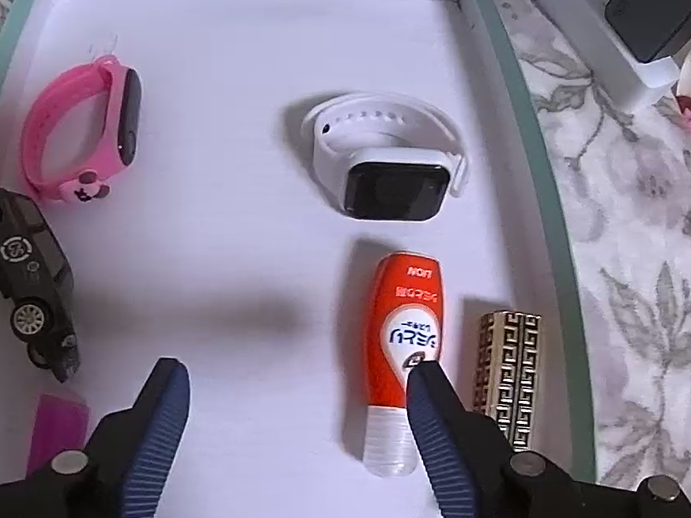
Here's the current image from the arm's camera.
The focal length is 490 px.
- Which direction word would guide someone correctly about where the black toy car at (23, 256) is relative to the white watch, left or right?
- Left.
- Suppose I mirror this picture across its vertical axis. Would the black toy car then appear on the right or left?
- Right.
